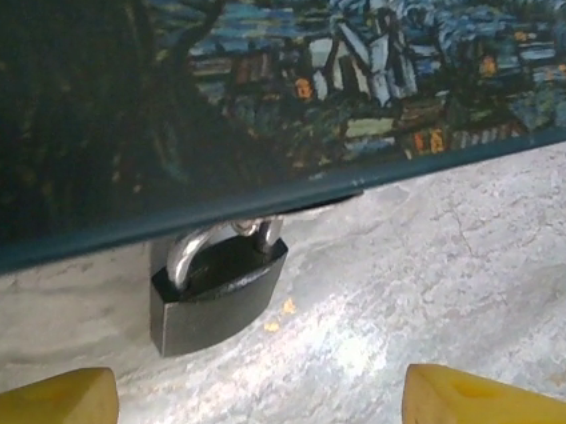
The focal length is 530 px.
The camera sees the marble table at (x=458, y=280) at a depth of 187 millimetres.
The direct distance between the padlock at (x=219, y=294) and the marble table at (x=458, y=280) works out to 104 millimetres.
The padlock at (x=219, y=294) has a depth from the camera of 114 millimetres.
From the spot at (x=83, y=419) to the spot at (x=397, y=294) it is 118 millimetres.
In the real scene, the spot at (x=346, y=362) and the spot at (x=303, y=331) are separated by 19 millimetres, point to point.
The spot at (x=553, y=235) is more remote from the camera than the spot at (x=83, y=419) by 137 millimetres.
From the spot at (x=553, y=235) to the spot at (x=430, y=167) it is 160 millimetres.
